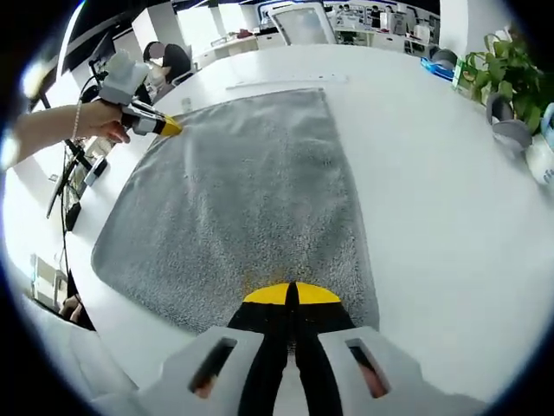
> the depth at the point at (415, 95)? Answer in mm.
253
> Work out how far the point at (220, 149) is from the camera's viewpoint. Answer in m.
0.220
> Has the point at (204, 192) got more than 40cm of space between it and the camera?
No.
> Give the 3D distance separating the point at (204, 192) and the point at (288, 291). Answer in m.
0.137
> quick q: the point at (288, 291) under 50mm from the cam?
No.
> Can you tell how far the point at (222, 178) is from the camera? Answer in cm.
18.9
